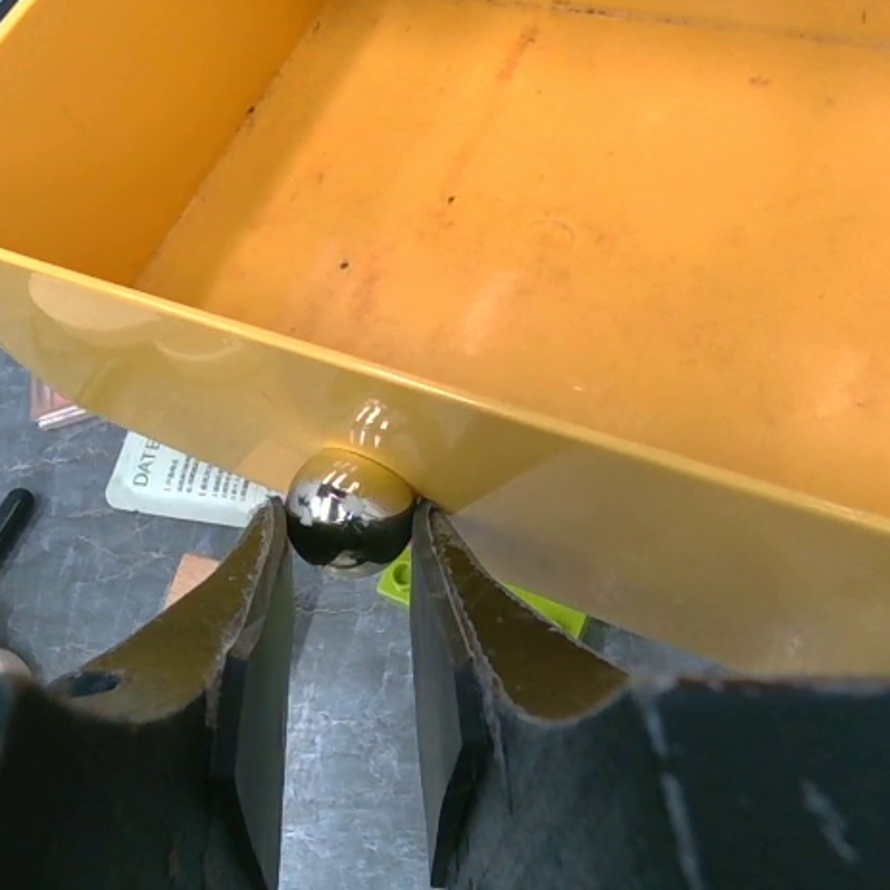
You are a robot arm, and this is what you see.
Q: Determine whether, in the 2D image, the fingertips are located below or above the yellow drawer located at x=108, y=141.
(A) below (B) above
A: A
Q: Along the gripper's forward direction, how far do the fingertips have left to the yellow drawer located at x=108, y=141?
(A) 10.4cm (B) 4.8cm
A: A
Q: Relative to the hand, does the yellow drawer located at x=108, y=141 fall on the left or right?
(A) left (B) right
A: A
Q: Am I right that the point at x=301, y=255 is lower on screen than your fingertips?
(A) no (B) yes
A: A
